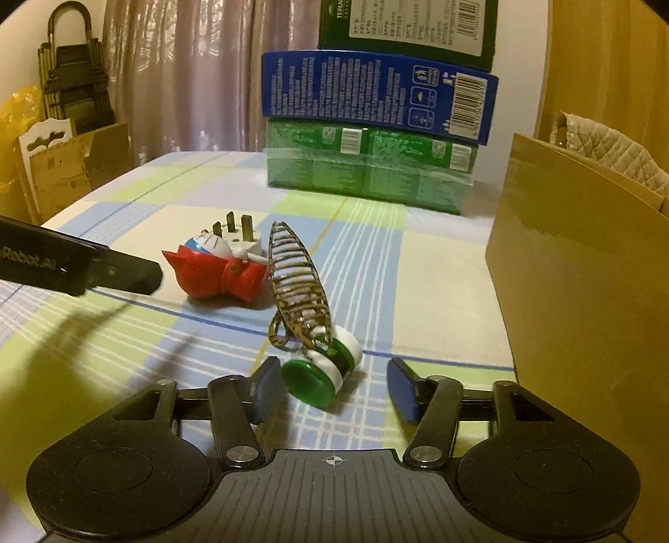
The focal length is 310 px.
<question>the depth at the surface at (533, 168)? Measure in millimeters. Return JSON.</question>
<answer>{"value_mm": 173}</answer>
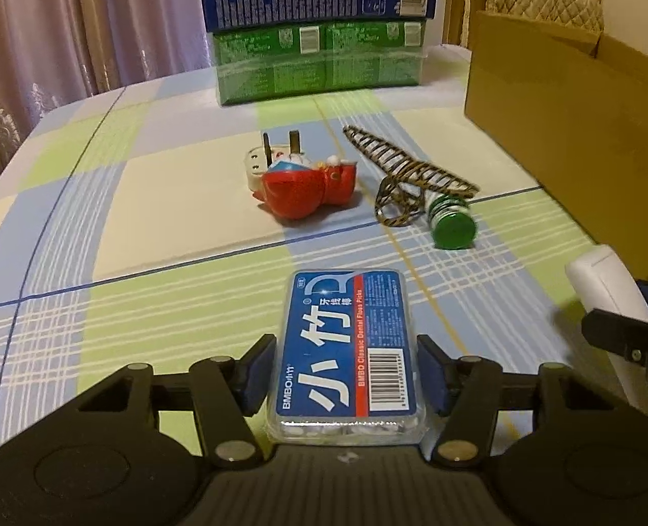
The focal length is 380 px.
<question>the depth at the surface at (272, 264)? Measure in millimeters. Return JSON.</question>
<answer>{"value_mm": 245}</answer>
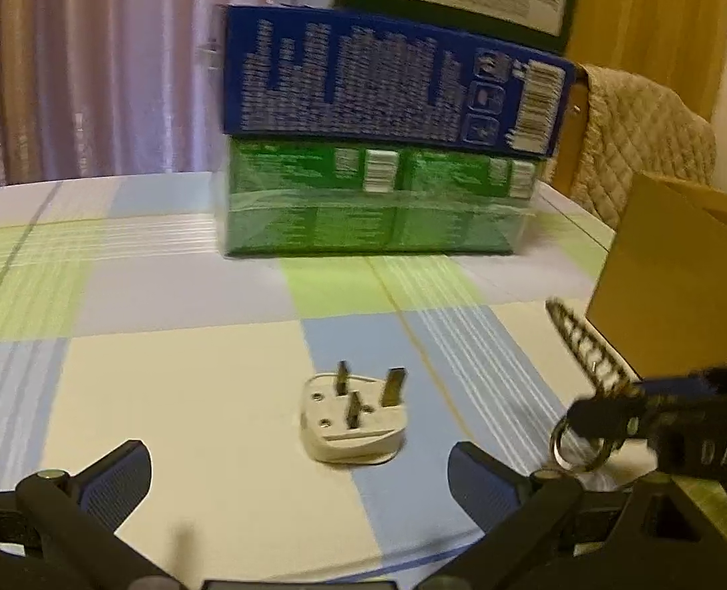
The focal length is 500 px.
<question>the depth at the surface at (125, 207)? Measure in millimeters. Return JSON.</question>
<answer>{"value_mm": 417}</answer>
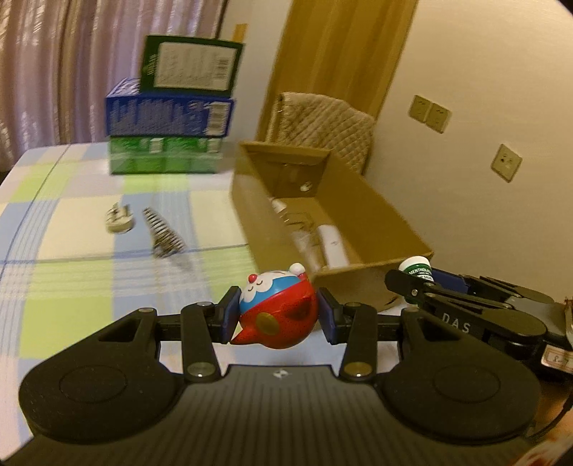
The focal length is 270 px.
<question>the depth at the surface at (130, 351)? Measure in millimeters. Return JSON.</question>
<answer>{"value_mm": 60}</answer>
